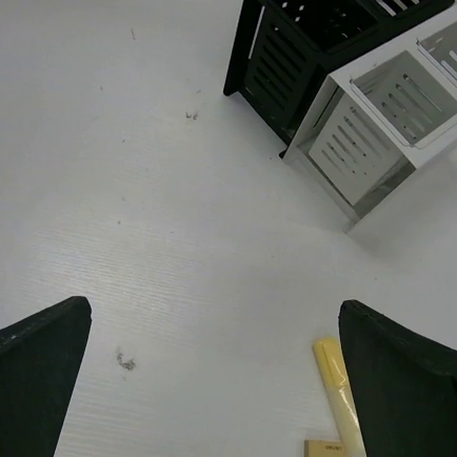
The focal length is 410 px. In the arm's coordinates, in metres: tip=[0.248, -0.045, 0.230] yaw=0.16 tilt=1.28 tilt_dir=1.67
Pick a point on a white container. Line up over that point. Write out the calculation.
White container: at (436, 104)
Going straight down, the gripper lands at: (175, 375)
Offset right in the picture: about 0.212 m
Offset up in the picture: about 0.224 m
Picture right, in the arm's axes = (cos(yaw), sin(yaw)) = (cos(0.16), sin(0.16)) = (0.987, 0.159)
Picture up, in the arm's axes = (-sin(yaw), cos(yaw)) = (-0.159, 0.987)
Move = offset right * picture right + offset up * picture up = 0.212 * (0.987, 0.159) + 0.224 * (-0.159, 0.987) = (0.174, 0.255) m
New position = tip + move = (0.248, -0.045) + (0.174, 0.255) = (0.422, 0.210) m
Length of the move = sqrt(0.174^2 + 0.255^2) = 0.309 m
Already lined up (within 0.02 m)? 0.309 >= 0.02, so no
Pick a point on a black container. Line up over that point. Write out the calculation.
Black container: at (305, 39)
Going straight down, the gripper lands at: (175, 375)
Offset right in the picture: about 0.087 m
Offset up in the picture: about 0.258 m
Picture right, in the arm's axes = (cos(yaw), sin(yaw)) = (cos(0.16), sin(0.16)) = (0.987, 0.159)
Picture up, in the arm's axes = (-sin(yaw), cos(yaw)) = (-0.159, 0.987)
Move = offset right * picture right + offset up * picture up = 0.087 * (0.987, 0.159) + 0.258 * (-0.159, 0.987) = (0.045, 0.268) m
New position = tip + move = (0.248, -0.045) + (0.045, 0.268) = (0.293, 0.223) m
Length of the move = sqrt(0.045^2 + 0.268^2) = 0.272 m
Already lined up (within 0.02 m)? 0.272 >= 0.02, so no
